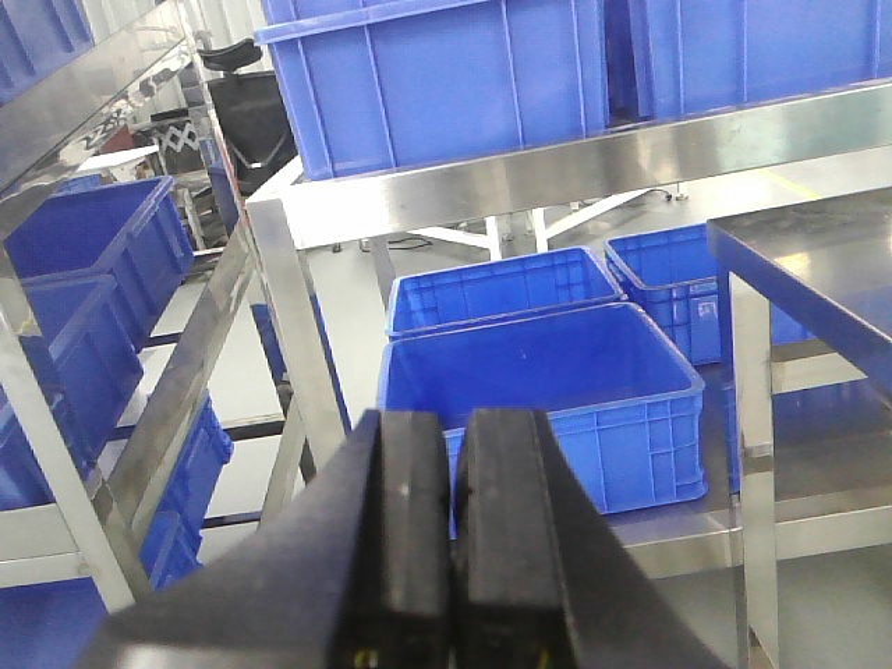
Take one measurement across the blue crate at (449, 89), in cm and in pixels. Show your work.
Physical size: about 32.3 cm
Edge pixels: (282, 89), (605, 89)
Size in pixels = 605 - 282 = 323 px
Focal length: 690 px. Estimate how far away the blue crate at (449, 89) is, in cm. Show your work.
Depth = focal length * physical size / size in pixels = 690 * 32.3 / 323 = 69.0 cm
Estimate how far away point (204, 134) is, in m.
1.314
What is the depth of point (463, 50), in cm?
67.5
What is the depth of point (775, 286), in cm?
57.5
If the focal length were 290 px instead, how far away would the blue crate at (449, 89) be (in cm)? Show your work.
Depth = focal length * physical size / size in pixels = 290 * 32.3 / 323 = 29.0 cm
